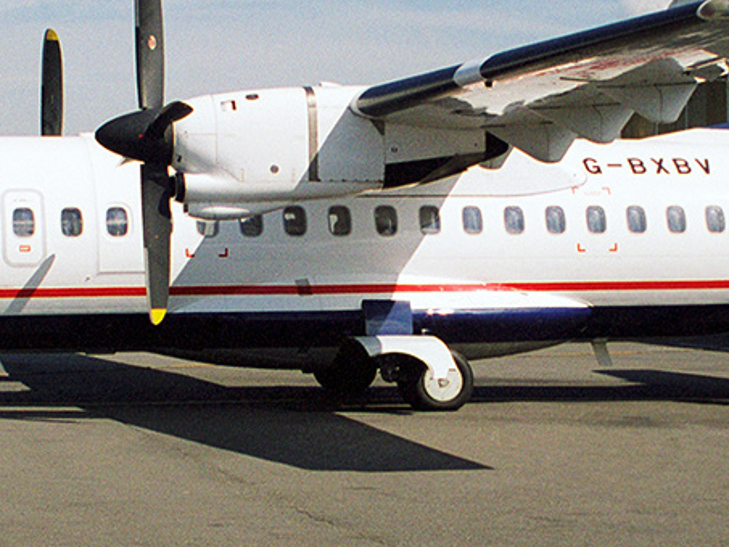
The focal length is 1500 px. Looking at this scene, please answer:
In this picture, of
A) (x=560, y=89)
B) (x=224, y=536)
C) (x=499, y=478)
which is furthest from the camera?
(x=560, y=89)

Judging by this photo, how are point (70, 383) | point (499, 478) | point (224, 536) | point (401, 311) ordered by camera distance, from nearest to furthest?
1. point (224, 536)
2. point (499, 478)
3. point (401, 311)
4. point (70, 383)

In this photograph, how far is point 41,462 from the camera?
13.0 metres

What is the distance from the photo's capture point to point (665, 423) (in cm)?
1608

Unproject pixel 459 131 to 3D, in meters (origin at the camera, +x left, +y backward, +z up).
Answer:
(-1.01, -15.90, 1.52)

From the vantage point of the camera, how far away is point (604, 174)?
1818cm

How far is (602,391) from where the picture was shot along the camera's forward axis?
2016cm

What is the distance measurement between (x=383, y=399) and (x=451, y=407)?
1.83m

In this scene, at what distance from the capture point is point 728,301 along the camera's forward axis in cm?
1833

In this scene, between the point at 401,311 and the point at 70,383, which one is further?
the point at 70,383

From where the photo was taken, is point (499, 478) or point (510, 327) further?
point (510, 327)

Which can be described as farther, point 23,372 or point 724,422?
point 23,372

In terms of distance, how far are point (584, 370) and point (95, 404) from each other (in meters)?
9.05

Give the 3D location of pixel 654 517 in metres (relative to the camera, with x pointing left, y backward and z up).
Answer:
(-1.97, -10.11, -1.65)

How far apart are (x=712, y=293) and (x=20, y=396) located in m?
8.73

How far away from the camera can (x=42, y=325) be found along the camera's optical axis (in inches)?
671

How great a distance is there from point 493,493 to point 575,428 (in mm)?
4556

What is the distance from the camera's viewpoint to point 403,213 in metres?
17.5

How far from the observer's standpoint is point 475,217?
17.6 metres

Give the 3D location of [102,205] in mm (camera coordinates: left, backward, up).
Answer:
(2962, -17075, 775)

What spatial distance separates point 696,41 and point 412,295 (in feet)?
19.1

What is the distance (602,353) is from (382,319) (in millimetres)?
3694

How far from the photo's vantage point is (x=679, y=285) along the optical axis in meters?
18.1
